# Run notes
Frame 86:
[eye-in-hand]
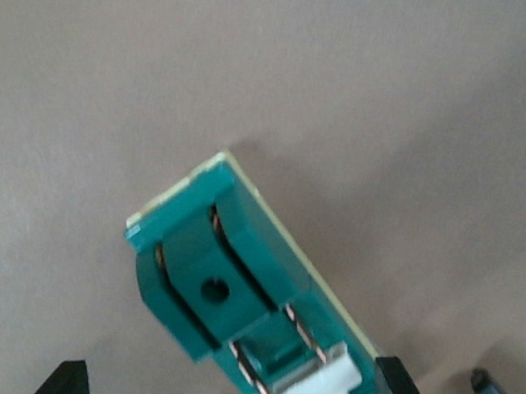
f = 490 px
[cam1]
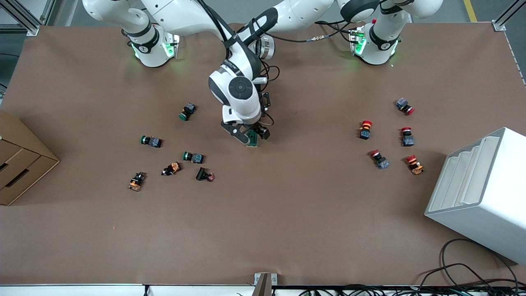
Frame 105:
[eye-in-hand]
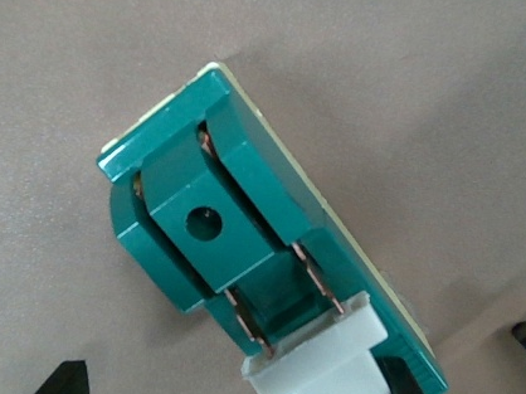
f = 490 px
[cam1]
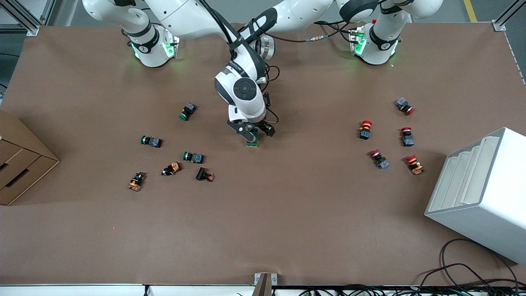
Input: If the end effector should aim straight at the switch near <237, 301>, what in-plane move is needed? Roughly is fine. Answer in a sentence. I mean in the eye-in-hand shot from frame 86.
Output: Translate 0.00 m right and 0.03 m up.
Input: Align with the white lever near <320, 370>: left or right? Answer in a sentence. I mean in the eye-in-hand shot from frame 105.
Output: That's right.
